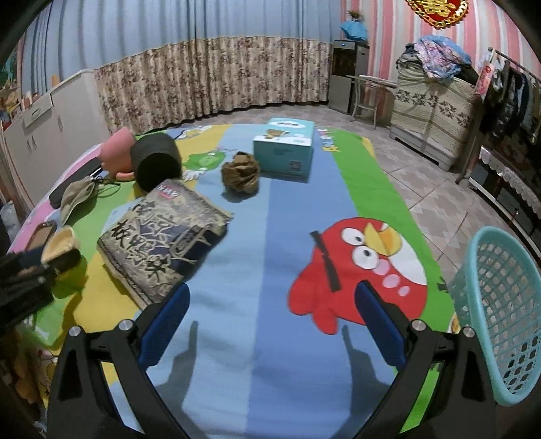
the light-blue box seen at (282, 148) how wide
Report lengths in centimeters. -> 7.4
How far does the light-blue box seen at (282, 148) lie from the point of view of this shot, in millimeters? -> 242
